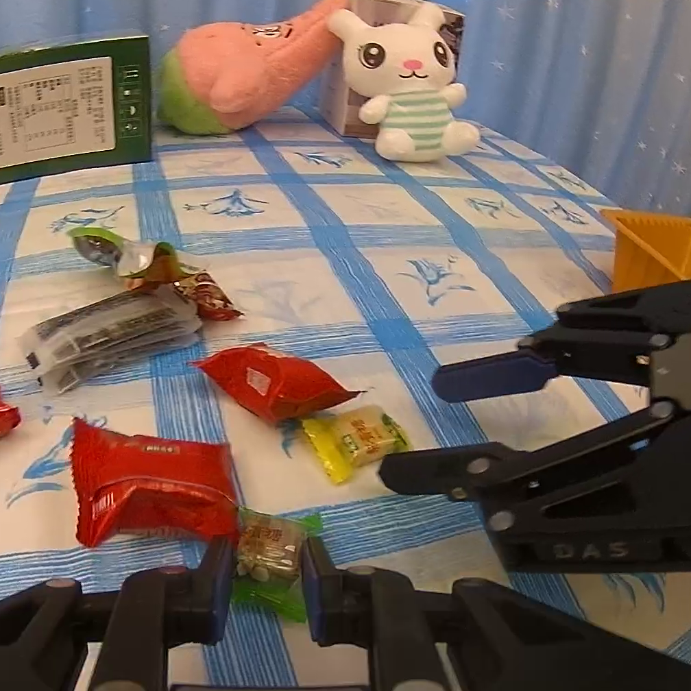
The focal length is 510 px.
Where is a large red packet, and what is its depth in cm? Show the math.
Position in the image: (132, 482)
Endpoints: (74, 483), (229, 473)
Size in pixels = √((229 - 74)² + (483 - 473)²) = 155 px
True size ≈ 5.4 cm
Distance from the camera = focal length × true size / size in pixels = 510 × 5.4 / 155 = 17.8 cm
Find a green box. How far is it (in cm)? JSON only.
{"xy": [18, 114], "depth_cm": 35.6}
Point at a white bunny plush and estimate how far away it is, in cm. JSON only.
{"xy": [403, 65], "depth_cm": 40.2}
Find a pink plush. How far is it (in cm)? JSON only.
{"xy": [243, 68], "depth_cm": 42.2}
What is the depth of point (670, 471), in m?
0.105
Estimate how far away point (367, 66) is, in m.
0.413
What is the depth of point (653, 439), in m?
0.122
